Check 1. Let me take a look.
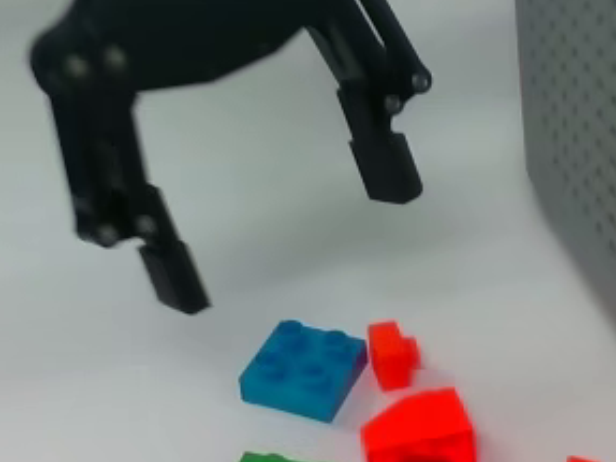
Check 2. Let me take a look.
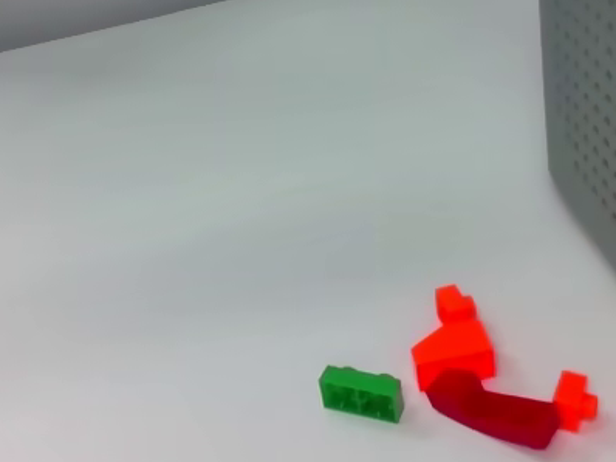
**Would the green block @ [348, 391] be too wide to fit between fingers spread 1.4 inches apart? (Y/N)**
N

